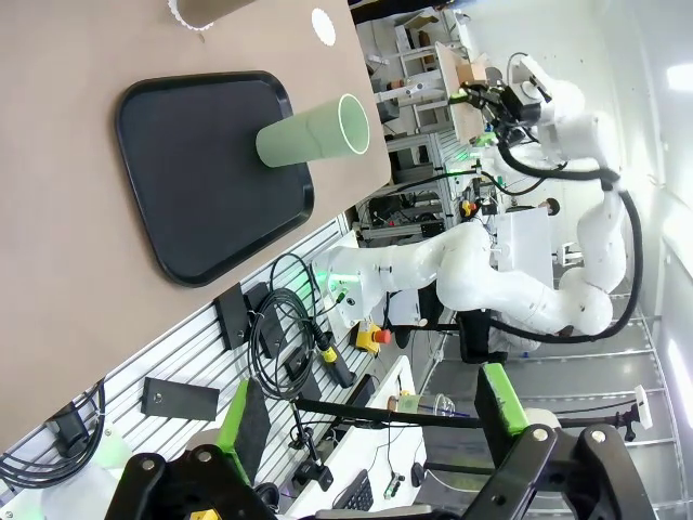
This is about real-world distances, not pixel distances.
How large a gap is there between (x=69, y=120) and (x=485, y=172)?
219.6cm

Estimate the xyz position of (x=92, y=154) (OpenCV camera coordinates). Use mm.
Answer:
(-269, -116, 350)

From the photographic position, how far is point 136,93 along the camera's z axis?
38.9 centimetres

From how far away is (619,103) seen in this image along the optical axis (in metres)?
3.911

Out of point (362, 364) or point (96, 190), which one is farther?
point (362, 364)

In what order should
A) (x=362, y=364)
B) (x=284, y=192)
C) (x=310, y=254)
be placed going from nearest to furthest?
(x=284, y=192) < (x=310, y=254) < (x=362, y=364)

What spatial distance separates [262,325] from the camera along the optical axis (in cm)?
76.6

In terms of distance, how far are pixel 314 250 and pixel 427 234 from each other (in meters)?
1.706

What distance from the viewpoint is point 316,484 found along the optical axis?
78.6 cm

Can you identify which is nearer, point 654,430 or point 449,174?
point 449,174

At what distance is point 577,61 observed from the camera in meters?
3.967

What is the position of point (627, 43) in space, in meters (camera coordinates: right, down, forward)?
(3.314, -2.554, 3.188)

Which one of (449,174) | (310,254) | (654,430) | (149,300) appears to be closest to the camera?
(149,300)

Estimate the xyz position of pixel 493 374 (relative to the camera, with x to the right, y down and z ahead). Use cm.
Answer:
(4.9, 3.7, 11.9)

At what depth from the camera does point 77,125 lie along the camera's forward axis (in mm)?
331

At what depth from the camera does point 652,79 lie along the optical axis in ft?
9.532

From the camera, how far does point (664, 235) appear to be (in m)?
3.446

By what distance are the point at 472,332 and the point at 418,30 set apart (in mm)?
3400

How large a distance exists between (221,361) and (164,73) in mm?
493

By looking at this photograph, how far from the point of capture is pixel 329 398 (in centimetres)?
95.8

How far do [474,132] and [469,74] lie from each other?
0.403m

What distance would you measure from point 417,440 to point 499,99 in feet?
3.763

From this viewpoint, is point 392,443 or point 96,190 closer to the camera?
point 96,190
